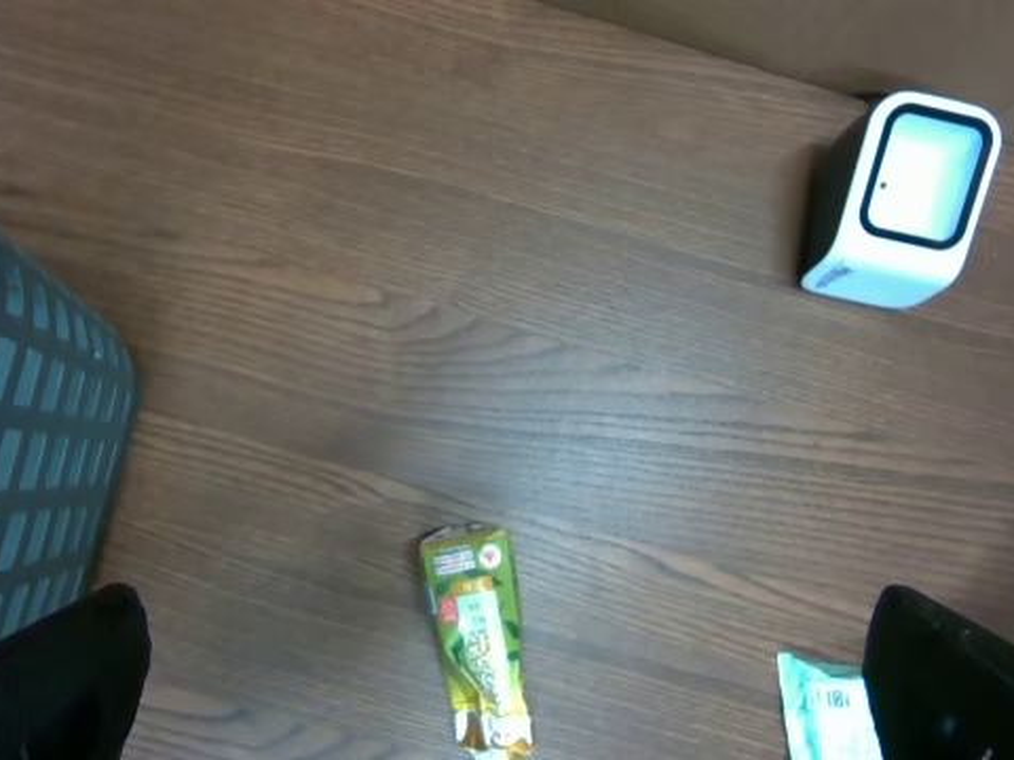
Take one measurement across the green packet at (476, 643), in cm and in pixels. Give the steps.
Real span ≈ 5.1 cm
Edges: (440, 650), (523, 636)
Apparent span = sqrt((523 - 440)^2 + (650 - 636)^2) = 84 px
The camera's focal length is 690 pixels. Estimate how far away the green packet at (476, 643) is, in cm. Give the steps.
Depth = focal length * real span / apparent span = 690 * 5.1 / 84 = 41.9 cm
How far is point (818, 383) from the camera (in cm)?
49.3
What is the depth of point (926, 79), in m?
0.497
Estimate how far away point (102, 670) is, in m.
0.085
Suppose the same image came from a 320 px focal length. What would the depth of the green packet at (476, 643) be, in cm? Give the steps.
Depth = focal length * real span / apparent span = 320 * 5.1 / 84 = 19.4 cm
